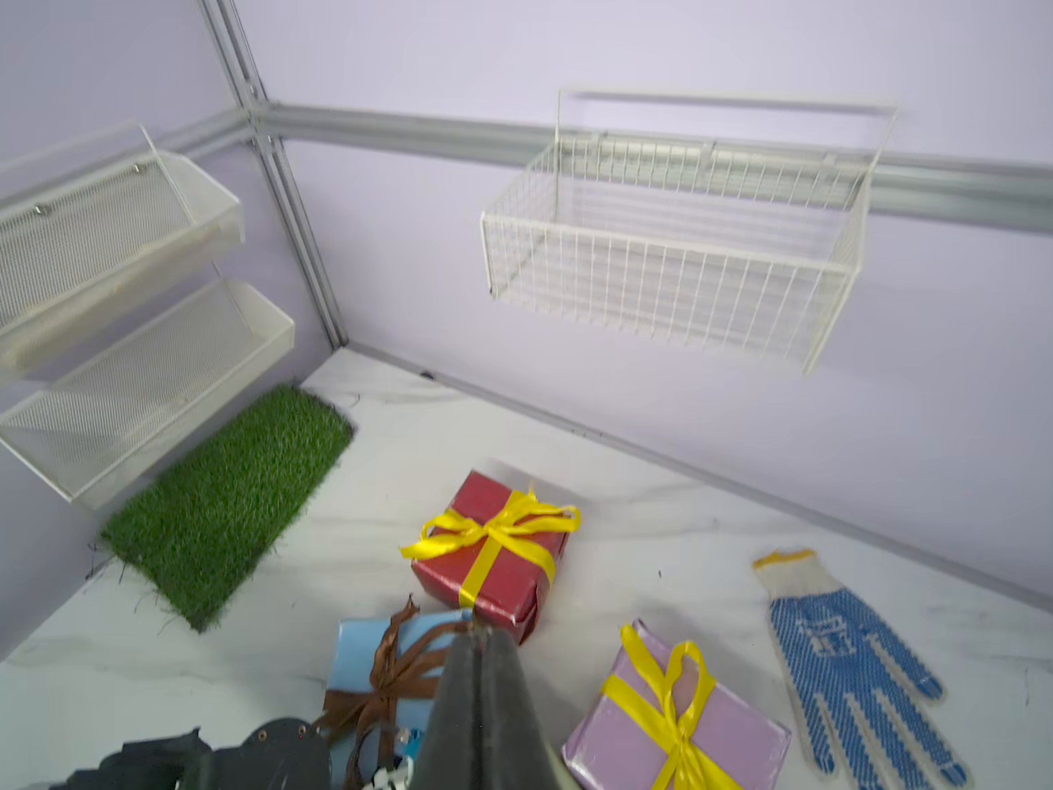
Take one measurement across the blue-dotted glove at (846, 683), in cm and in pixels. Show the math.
Actual span ≈ 13.8 cm
Opposite edges: (792, 700), (920, 662)
Span in pixels = √((920 − 792)² + (700 − 662)²) = 134 px
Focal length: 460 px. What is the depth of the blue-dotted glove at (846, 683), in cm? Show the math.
Distance from the camera = focal length × actual span / span in pixels = 460 × 13.8 / 134 = 47.4 cm
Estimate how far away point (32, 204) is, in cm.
49.4
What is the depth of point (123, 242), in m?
0.568
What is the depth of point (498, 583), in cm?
48.9
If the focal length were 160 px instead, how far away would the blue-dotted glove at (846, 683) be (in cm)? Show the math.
Distance from the camera = focal length × actual span / span in pixels = 160 × 13.8 / 134 = 16.5 cm
